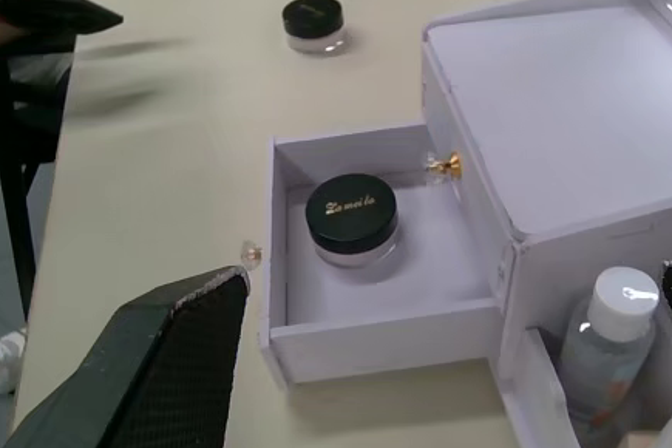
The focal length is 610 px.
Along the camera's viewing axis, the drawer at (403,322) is 29.6 cm out.
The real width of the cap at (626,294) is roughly 2.2 cm.
